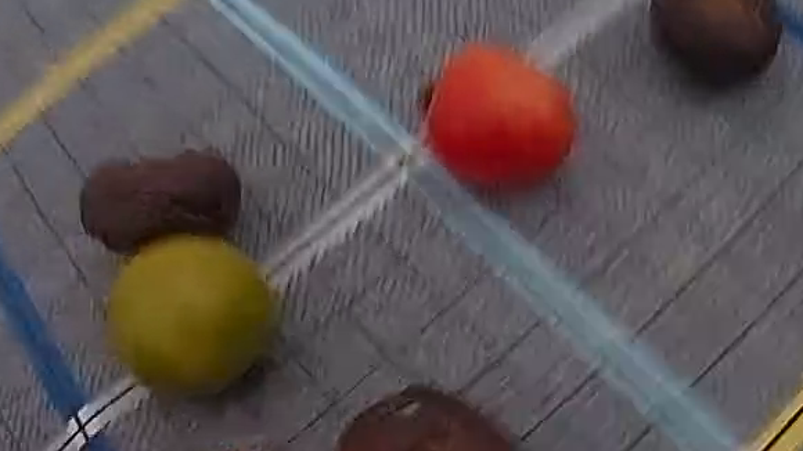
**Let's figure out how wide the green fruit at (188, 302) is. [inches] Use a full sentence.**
The span of the green fruit at (188, 302) from edge to edge is 1.4 in.

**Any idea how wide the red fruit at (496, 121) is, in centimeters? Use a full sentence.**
The red fruit at (496, 121) is roughly 3.4 cm across.

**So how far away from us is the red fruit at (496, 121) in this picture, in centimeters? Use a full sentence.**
The distance between the lens and the red fruit at (496, 121) is 18.4 cm.

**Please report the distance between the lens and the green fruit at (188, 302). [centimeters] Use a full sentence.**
The depth of the green fruit at (188, 302) is 17.7 cm.

